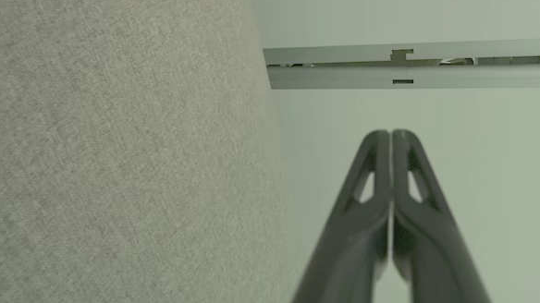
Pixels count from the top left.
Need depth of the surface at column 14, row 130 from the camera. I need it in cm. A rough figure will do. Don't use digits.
nineteen centimetres
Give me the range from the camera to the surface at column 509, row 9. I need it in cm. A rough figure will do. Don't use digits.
sixty-one centimetres
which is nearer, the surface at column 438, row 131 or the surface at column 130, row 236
the surface at column 130, row 236
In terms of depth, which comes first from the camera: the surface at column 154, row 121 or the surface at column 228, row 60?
the surface at column 154, row 121
